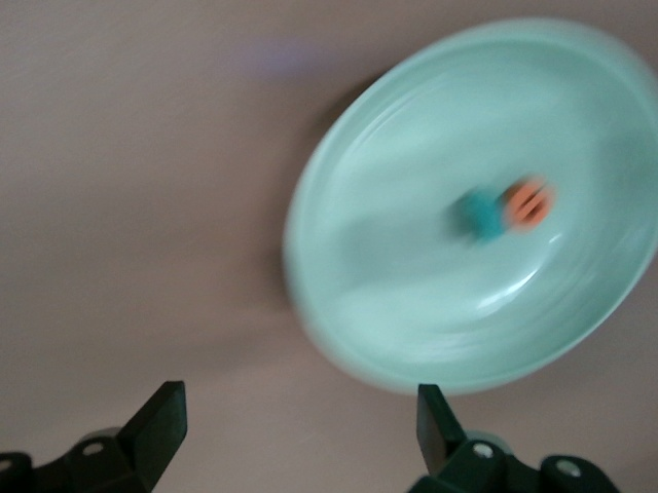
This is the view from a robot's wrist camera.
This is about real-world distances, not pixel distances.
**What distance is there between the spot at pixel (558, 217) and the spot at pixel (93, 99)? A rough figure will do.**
249 millimeters

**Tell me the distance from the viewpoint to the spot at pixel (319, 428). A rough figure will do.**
287 millimeters

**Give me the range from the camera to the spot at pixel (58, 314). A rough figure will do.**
227 millimeters

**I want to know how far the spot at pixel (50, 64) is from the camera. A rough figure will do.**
175 millimeters

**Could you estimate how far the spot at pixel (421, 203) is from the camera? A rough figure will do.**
215 millimeters

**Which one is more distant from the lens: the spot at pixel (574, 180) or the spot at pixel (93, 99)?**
the spot at pixel (574, 180)

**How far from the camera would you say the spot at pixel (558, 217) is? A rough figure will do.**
226 millimeters

